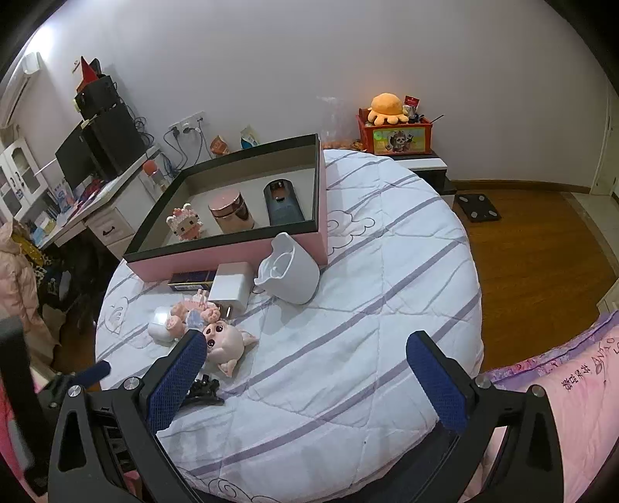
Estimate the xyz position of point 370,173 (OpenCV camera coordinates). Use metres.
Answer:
(0.100, -0.141, 0.339)

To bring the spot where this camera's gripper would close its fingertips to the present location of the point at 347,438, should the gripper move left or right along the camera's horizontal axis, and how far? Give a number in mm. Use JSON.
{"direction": "right", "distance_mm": 30}

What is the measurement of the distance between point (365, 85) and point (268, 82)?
1.526 ft

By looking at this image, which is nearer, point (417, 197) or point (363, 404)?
point (363, 404)

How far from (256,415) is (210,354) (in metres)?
0.06

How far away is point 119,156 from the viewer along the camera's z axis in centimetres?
84.5

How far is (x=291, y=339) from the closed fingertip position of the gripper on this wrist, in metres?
0.08

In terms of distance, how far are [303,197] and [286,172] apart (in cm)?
9.5

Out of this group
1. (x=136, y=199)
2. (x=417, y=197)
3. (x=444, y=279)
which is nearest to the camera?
(x=444, y=279)

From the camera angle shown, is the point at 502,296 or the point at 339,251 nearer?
the point at 339,251

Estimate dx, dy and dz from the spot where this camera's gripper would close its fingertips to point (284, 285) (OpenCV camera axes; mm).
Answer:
(-19, -20, 71)

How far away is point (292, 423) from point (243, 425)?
43mm

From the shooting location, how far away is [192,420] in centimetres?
16.7

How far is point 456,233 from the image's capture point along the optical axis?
235 mm

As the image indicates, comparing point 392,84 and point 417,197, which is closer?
point 417,197

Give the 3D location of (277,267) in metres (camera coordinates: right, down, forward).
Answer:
(-0.026, 0.002, 0.225)

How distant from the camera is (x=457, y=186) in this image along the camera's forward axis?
50.23 inches

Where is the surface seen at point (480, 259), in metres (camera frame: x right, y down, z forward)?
(0.879, -0.031, 0.965)

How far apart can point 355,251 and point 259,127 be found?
1127 mm

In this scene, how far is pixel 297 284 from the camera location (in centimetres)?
20.7

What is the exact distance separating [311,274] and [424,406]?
150 mm

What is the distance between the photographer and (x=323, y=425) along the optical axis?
0.15 metres

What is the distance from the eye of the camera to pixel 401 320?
19.0cm

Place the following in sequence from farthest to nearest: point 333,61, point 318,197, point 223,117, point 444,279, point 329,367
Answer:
point 223,117 > point 333,61 > point 318,197 > point 444,279 > point 329,367

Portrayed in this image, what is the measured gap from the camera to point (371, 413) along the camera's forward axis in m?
0.15

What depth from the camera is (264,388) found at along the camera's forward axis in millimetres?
179

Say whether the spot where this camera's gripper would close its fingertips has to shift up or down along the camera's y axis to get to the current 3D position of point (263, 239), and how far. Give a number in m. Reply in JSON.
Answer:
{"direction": "up", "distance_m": 0.062}
